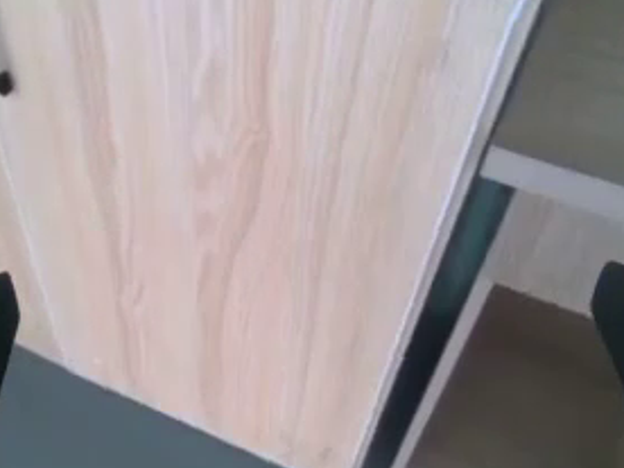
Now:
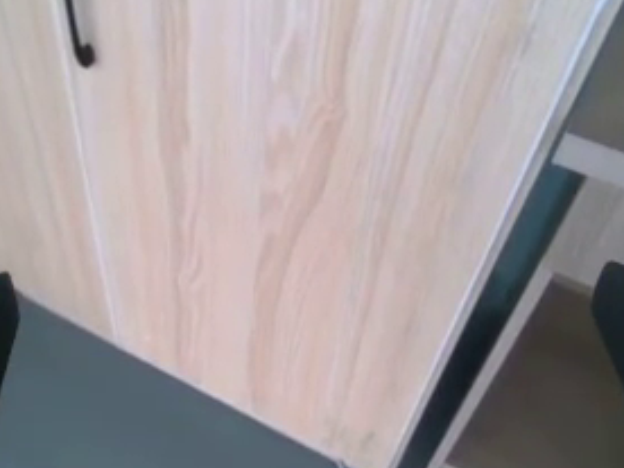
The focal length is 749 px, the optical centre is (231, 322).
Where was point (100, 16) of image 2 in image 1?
[13, 44]
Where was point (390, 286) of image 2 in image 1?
[331, 302]
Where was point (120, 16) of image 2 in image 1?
[34, 43]
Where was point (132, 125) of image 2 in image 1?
[58, 151]
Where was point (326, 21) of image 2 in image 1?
[242, 42]
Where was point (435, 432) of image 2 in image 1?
[392, 442]
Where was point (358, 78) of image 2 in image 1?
[279, 98]
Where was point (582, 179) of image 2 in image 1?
[511, 191]
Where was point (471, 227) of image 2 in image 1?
[406, 242]
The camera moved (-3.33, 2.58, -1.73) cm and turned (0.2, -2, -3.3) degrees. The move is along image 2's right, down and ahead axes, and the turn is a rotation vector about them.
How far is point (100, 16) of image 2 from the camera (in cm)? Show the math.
Match in image 1: (13, 44)
Lens distortion: small
Corrected for the turn = (13, 44) rotated by (-0.2, 2, 3.3) degrees = (57, 38)
Disparity in x = 57 - 100 = -43 px
Pixels from centre = 57 - 231 = -174 px
Depth = (focal length × move right - pixels from centre × move ahead) / disparity = (749 × (-3.33) - (-174) × (-1.73)) / (-43) = (-2494.17 - 301.02) / (-43) = -2795.19 / (-43) = 65.0 cm
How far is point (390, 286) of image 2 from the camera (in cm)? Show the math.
Match in image 1: (331, 302)
Lens distortion: small
Corrected for the turn = (331, 302) rotated by (-0.2, 2, 3.3) degrees = (359, 311)
Disparity in x = 359 - 390 = -31 px
Pixels from centre = 359 - 231 = 128 px
Depth = (focal length × move right - pixels from centre × move ahead) / disparity = (749 × (-3.33) - 128 × (-1.73)) / (-31) = (-2494.17 - (-221.44)) / (-31) = -2272.73 / (-31) = 73.3 cm
